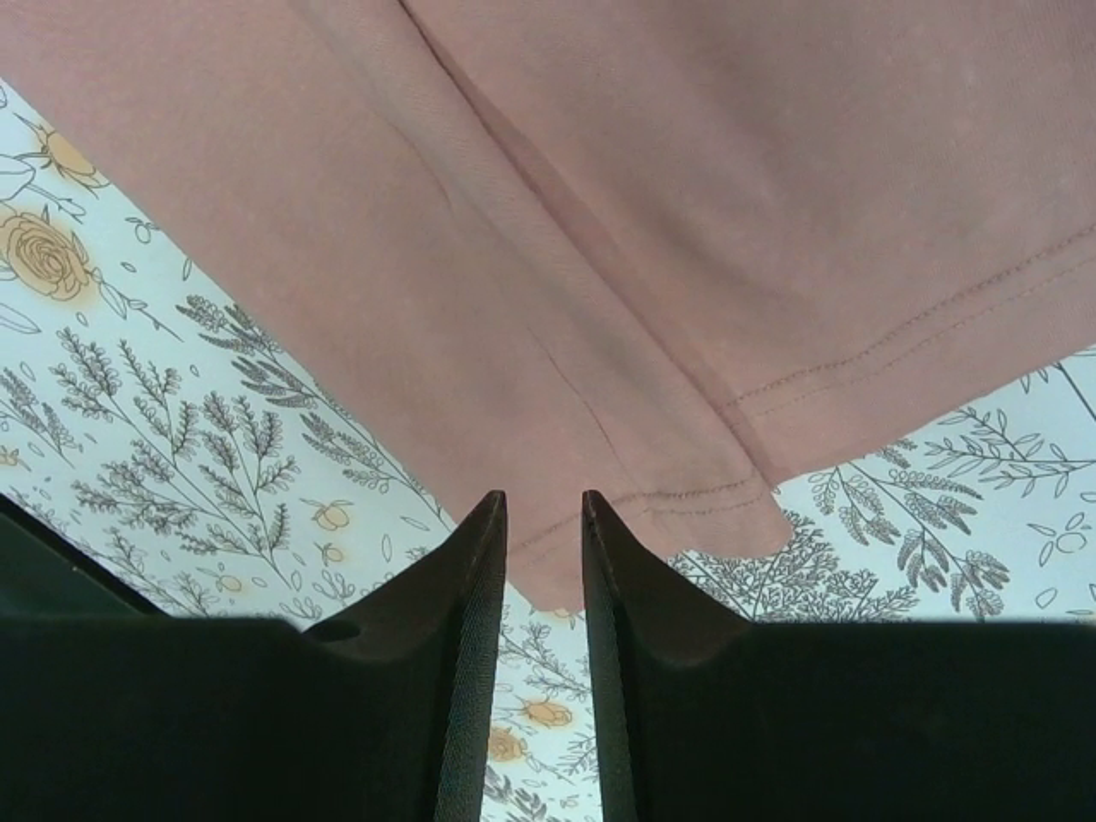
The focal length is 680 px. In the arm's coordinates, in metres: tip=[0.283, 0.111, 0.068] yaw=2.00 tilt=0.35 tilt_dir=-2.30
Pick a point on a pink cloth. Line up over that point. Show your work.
Pink cloth: at (668, 256)
Spot straight below the gripper: (573, 382)
Offset right in the image ≈ 0.024 m
Offset up in the image ≈ 0.040 m
Image right, in the arm's axes = (cos(yaw), sin(yaw)) = (cos(2.00), sin(2.00)) = (-0.416, 0.909)
Image up, in the arm's axes = (-sin(yaw), cos(yaw)) = (-0.909, -0.416)
Move = offset right * image right + offset up * image up = 0.024 * (-0.416, 0.909) + 0.040 * (-0.909, -0.416) = (-0.046, 0.005) m
Target = tip + move = (0.283, 0.111) + (-0.046, 0.005) = (0.237, 0.116) m
Length of the move = sqrt((-0.046)^2 + 0.005^2) = 0.046 m
Already lined up (within 0.02 m)? 0.046 >= 0.02, so no
